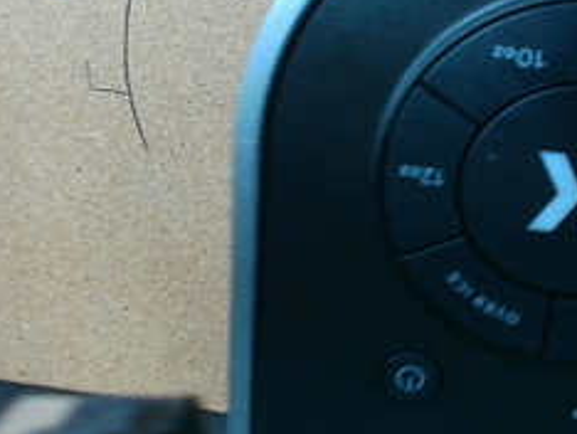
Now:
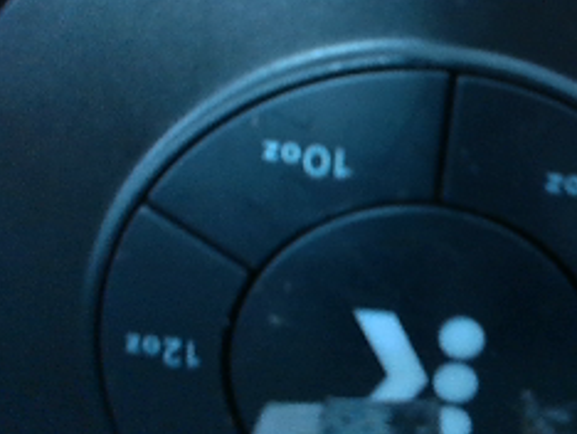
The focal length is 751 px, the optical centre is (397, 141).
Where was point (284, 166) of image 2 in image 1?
[505, 60]
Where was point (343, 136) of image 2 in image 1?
[542, 42]
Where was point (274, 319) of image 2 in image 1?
[490, 156]
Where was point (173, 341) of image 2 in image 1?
[429, 169]
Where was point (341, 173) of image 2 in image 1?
[539, 65]
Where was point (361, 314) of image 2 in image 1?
[544, 154]
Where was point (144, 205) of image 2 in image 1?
[419, 85]
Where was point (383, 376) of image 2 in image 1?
[554, 193]
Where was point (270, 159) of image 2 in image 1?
[496, 56]
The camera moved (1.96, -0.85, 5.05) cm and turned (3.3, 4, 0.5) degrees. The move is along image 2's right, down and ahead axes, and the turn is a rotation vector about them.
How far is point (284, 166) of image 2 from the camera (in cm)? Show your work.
Match in image 1: (505, 60)
Lens distortion: small
Corrected for the turn = (505, 60) rotated by (-3.3, -4, -0.5) degrees = (451, 103)
Parallax in x = 451 - 284 = 167 px
Pixels from centre = 451 - 397 = 54 px
Depth = (focal length × move right - pixels from centre × move ahead) / parallax = (751 × 1.96 - 54 × 5.05) / 167 = (1471.96 - 272.7) / 167 = 1199.26 / 167 = 7.2 cm
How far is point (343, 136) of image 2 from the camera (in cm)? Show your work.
Match in image 1: (542, 42)
Lens distortion: small
Corrected for the turn = (542, 42) rotated by (-3.3, -4, -0.5) degrees = (487, 86)
Parallax in x = 487 - 343 = 144 px
Pixels from centre = 487 - 397 = 90 px
Depth = (focal length × move right - pixels from centre × move ahead) / parallax = (751 × 1.96 - 90 × 5.05) / 144 = (1471.96 - 454.5) / 144 = 1017.46 / 144 = 7.1 cm
